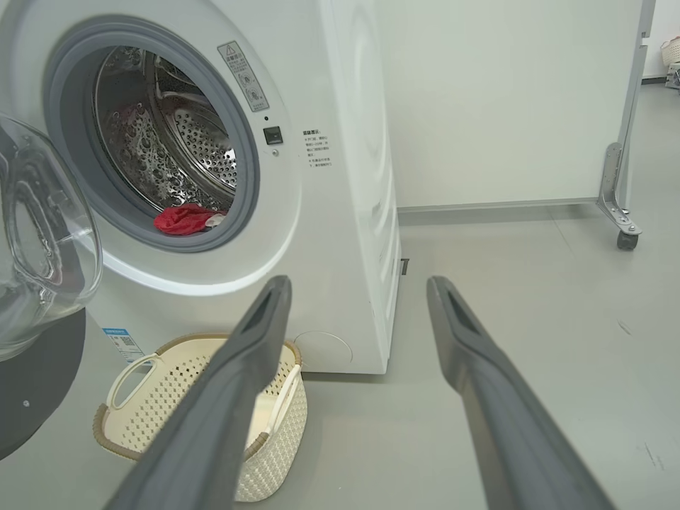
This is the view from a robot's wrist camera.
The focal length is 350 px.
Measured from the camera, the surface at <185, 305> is 61.8 centimeters away.
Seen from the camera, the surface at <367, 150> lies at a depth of 54.0 centimeters.
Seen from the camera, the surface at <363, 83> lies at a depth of 52.6 centimeters.
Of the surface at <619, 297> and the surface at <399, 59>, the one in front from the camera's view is the surface at <619, 297>.
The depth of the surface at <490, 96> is 89.4 centimeters.
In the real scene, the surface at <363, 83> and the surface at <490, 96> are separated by 52.3 centimeters, point to point.
